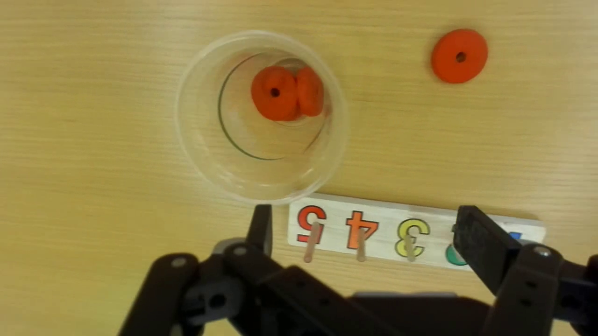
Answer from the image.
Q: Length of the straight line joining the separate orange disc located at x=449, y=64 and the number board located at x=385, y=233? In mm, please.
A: 151 millimeters
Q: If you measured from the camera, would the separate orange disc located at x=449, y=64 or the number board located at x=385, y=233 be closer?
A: the separate orange disc
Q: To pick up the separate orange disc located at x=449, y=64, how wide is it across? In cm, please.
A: 3.8 centimeters
